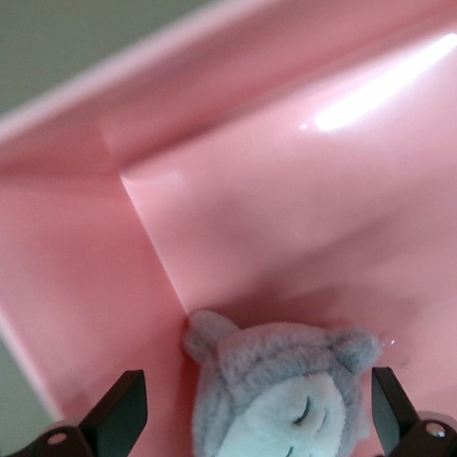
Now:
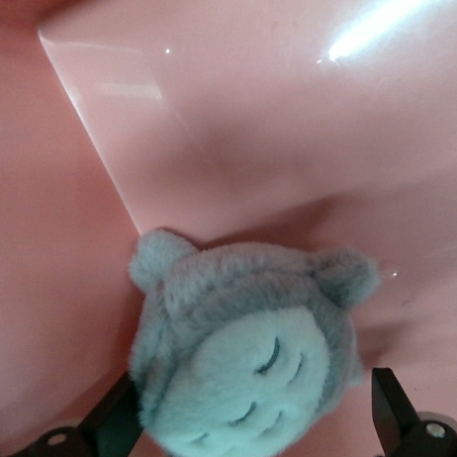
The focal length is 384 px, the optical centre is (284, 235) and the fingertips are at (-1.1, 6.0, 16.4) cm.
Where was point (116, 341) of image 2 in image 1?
[177, 401]
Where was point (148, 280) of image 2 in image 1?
[202, 351]
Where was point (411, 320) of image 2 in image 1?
[408, 379]
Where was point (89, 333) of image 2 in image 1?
[159, 395]
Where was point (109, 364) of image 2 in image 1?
[173, 419]
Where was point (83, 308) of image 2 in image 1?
[151, 372]
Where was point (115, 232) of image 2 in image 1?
[171, 313]
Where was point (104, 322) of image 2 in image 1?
[167, 385]
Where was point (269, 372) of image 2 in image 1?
[303, 423]
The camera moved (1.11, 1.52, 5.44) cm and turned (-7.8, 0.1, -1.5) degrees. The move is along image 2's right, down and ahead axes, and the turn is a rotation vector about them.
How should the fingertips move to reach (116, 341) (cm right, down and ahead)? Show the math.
In image 1: (177, 401)
Lens distortion: small
With the camera's turn undone = (177, 401) rotated by (7.8, -0.1, 1.5) degrees = (178, 339)
Shift in x = 178 - 116 = 62 px
Pixels from centre = 178 - 284 = -106 px
Depth = (focal length * move right - pixels from centre * move ahead) / shift = (384 * 1.11 - (-106) * 5.44) / 62 = (426.24 - (-576.64)) / 62 = 1002.88 / 62 = 16.2 cm
Right of the camera = (x - centre x) * depth / focal length = (116 - 284) * 16.2 / 384 = -7.1 cm
Down from the camera = (y - centre y) * depth / focal length = (341 - 235) * 16.2 / 384 = 4.5 cm
Offset = (right, down, depth) - fingertips = (-7.1, 4.5, 16.2) - (-1.1, 6.0, 16.4) = (-6.0, -1.5, -0.2) cm
Between the fingers? no
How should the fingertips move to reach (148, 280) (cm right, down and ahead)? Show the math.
In image 1: (202, 351)
Lens distortion: small
With the camera's turn undone = (202, 351) rotated by (7.8, -0.1, 1.5) degrees = (202, 294)
Shift in x = 202 - 148 = 54 px
Pixels from centre = 202 - 284 = -82 px
Depth = (focal length * move right - pixels from centre * move ahead) / shift = (384 * 1.11 - (-82) * 5.44) / 54 = (426.24 - (-446.08)) / 54 = 872.32 / 54 = 16.2 cm
Right of the camera = (x - centre x) * depth / focal length = (148 - 284) * 16.2 / 384 = -5.7 cm
Down from the camera = (y - centre y) * depth / focal length = (280 - 235) * 16.2 / 384 = 1.9 cm
Offset = (right, down, depth) - fingertips = (-5.7, 1.9, 16.2) - (-1.1, 6.0, 16.4) = (-4.6, -4.1, -0.2) cm
Between the fingers? no
